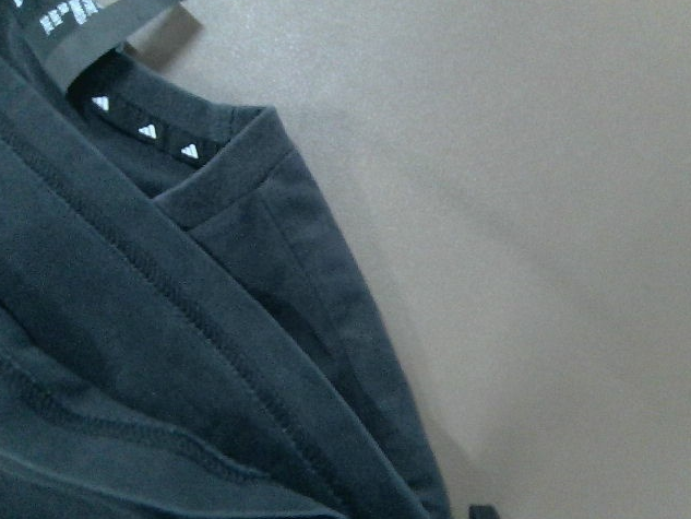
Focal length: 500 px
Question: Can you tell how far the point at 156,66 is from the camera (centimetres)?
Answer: 19.1

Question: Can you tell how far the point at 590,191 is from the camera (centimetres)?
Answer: 16.8

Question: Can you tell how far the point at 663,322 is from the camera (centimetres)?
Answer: 16.0

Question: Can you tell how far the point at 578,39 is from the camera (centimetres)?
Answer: 17.5

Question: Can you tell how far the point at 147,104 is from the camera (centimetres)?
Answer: 18.7

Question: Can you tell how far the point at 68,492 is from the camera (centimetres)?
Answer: 16.4

